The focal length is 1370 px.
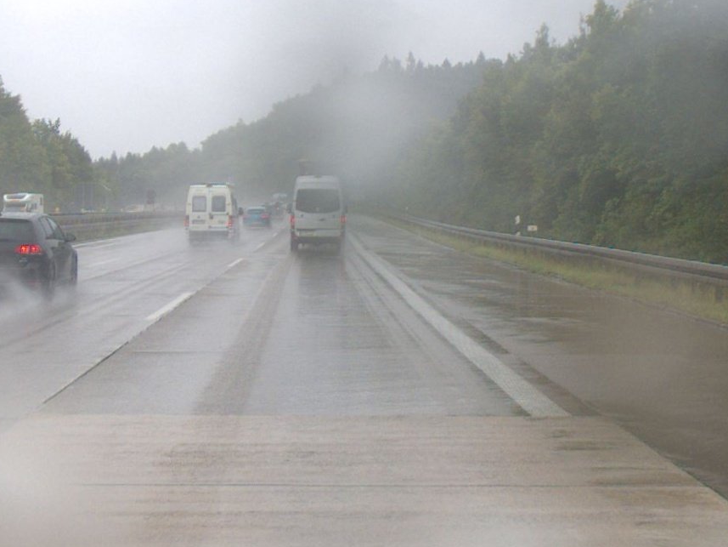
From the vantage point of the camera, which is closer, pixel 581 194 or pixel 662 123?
pixel 662 123

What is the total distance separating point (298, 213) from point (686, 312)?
28.7 metres

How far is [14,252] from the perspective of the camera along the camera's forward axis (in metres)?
21.1

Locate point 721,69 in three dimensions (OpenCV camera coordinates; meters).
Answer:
(9.09, -4.95, 34.87)

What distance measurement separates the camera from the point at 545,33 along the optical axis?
254 feet

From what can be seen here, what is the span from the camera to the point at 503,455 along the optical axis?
863 cm

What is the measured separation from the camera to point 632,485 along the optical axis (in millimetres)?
7654

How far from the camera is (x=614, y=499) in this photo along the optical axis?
7107 mm

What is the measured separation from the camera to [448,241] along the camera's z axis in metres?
57.3

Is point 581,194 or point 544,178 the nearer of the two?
point 581,194

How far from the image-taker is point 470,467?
816 centimetres

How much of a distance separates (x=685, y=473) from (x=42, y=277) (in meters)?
15.0

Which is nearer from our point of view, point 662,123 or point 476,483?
point 476,483

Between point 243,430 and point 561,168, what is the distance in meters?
48.1

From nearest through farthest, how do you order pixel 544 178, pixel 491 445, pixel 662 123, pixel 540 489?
pixel 540 489 → pixel 491 445 → pixel 662 123 → pixel 544 178

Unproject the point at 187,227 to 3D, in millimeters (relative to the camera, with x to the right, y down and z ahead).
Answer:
(-7132, -1760, 55105)

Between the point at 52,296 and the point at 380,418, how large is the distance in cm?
1224

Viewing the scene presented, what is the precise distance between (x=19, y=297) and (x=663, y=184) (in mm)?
26510

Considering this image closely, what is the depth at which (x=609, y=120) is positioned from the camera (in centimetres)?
4389

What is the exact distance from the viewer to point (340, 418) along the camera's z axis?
32.4 ft

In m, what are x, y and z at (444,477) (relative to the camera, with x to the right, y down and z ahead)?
(0.45, 1.08, 7.74)

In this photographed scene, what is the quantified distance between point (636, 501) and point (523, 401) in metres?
4.04

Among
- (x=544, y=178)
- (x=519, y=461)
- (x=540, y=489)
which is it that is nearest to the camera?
(x=540, y=489)
